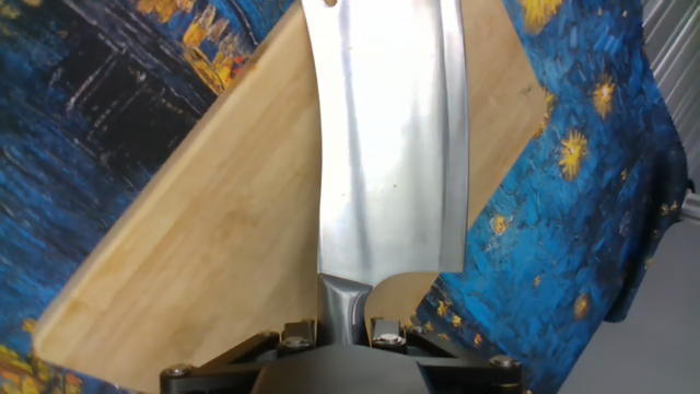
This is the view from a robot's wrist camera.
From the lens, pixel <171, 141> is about 24.9 centimetres away.
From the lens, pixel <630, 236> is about 68.3 centimetres away.
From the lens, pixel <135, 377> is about 26.1 centimetres away.
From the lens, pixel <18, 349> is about 23.5 centimetres away.
